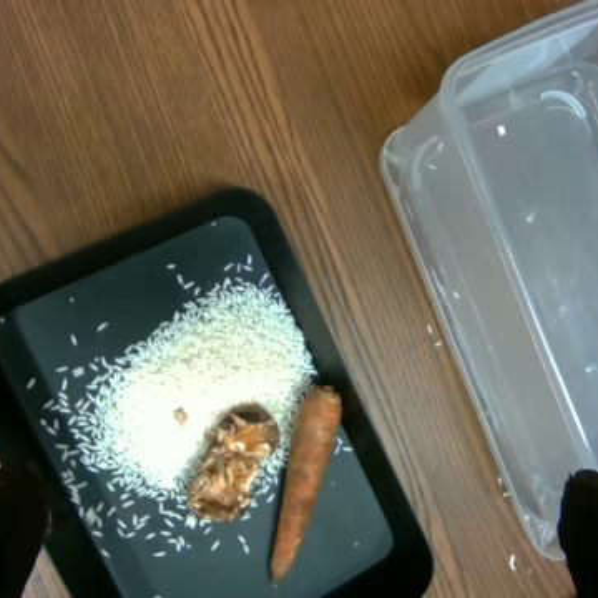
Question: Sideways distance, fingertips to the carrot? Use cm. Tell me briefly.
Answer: For the carrot: 0.6 cm to the right.

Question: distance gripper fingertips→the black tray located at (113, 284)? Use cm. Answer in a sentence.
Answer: I'd put it at 25.8 cm.

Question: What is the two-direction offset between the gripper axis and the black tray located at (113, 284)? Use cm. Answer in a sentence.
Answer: The gripper should go 11.5 cm to the left and 6.1 cm down.

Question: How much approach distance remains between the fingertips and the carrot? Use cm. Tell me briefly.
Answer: Approx. 18.8 cm.

